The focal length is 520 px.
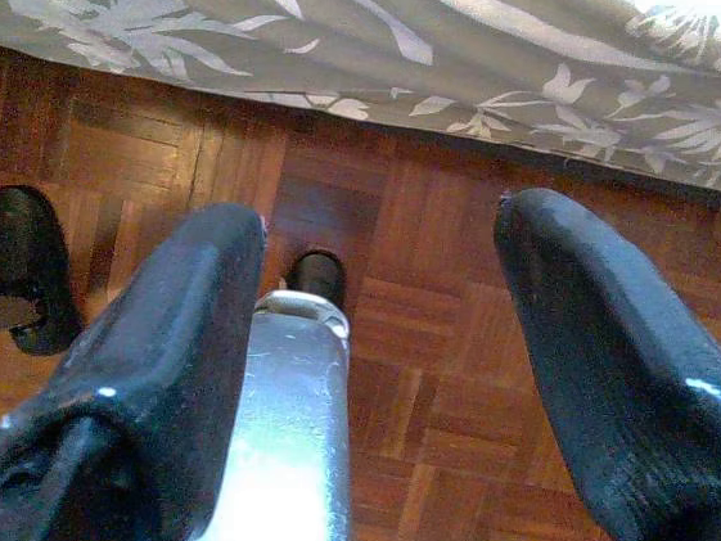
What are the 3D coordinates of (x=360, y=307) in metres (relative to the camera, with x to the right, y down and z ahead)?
(0.000, 0.049, 0.678)

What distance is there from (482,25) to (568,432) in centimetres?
25.2

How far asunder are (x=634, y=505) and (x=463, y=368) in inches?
25.61

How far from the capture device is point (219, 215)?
0.086m

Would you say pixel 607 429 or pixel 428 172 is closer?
pixel 607 429

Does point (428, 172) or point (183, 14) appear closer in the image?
point (183, 14)

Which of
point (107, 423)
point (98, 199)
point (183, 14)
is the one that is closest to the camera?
point (107, 423)

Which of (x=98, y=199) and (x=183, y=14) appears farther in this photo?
(x=98, y=199)

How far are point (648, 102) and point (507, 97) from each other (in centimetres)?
9.0

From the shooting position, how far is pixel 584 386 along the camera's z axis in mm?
69

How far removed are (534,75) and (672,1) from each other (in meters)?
0.088

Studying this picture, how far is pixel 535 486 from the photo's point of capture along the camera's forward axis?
2.379ft

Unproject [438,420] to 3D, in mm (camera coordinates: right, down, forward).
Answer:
(107, 206, 708)

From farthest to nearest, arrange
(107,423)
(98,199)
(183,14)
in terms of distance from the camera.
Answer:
1. (98,199)
2. (183,14)
3. (107,423)

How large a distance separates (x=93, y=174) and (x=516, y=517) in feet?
2.377

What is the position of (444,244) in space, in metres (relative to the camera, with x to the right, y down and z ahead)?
(0.108, -0.033, 0.665)

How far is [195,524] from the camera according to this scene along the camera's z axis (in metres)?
0.068

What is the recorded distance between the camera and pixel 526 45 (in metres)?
0.281

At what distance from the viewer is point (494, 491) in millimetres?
725

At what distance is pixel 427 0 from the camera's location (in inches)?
10.13

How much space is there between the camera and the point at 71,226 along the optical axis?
2.113 feet

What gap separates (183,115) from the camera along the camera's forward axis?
0.628 metres

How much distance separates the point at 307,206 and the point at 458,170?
0.641 ft
